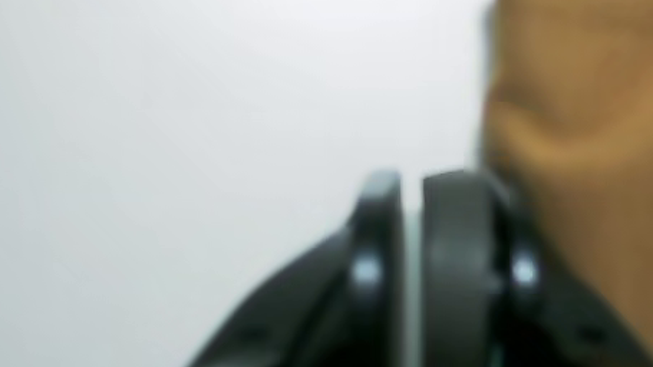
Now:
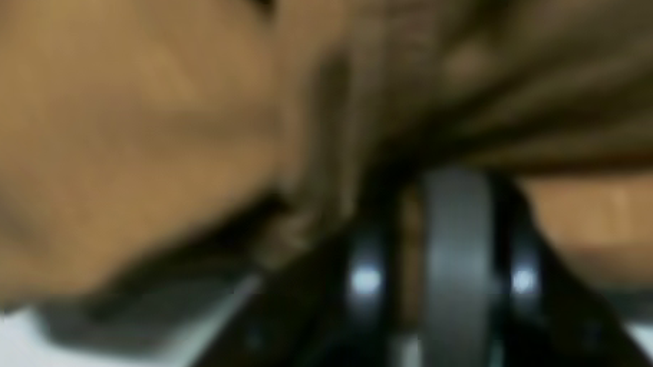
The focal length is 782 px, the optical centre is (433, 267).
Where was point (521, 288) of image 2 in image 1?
on the gripper
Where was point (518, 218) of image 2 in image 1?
on the gripper
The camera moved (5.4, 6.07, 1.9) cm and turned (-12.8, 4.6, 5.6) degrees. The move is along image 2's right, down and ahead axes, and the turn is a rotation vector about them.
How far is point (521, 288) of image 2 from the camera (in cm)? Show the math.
In image 1: it moves with the camera, so can't triangulate
Depth by eye ≈ 9.6 cm
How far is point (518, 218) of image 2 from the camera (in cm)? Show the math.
In image 1: it moves with the camera, so can't triangulate
Depth by eye ≈ 10.4 cm
